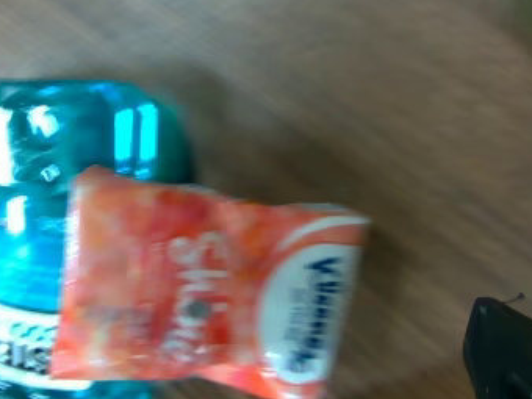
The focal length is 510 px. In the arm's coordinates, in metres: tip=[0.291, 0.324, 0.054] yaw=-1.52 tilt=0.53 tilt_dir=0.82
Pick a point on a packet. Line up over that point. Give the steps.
Packet: pixel (207, 276)
Going straight down, the gripper lands at: (263, 278)
Offset right in the image ≈ -0.012 m
Offset up in the image ≈ 0.001 m
Image right, in the arm's axes = (cos(yaw), sin(yaw)) = (cos(-1.52), sin(-1.52)) = (0.051, -0.999)
Image up, in the arm's axes = (-sin(yaw), cos(yaw)) = (0.999, 0.051)
Move = offset right × image right + offset up × image up = -0.012 × (0.051, -0.999) + 0.001 × (0.999, 0.051) = (0.000, 0.012) m
Goal = tip + move = (0.291, 0.324) + (0.000, 0.012) = (0.291, 0.336) m
Distance to move = √(0.000² + 0.012²) = 0.012 m
Lined up before moving (within 0.02 m)? 0.012 < 0.02, so yes
